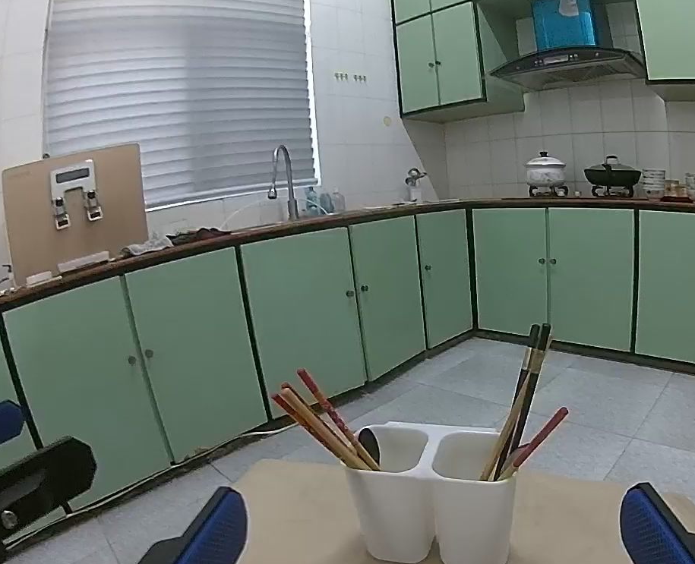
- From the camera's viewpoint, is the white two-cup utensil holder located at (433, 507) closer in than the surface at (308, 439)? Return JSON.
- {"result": true}
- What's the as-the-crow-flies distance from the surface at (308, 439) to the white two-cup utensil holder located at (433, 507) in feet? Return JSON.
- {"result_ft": 4.6}
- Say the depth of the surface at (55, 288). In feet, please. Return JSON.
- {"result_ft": 4.0}
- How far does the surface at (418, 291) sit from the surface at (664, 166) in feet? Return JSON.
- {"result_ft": 5.0}
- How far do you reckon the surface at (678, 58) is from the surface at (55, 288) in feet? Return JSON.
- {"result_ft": 8.3}
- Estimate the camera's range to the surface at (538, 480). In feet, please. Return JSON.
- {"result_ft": 1.5}
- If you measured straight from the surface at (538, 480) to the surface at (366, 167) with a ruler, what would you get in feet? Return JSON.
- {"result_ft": 8.0}
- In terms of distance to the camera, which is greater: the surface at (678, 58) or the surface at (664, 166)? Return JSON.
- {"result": "surface at (664, 166)"}
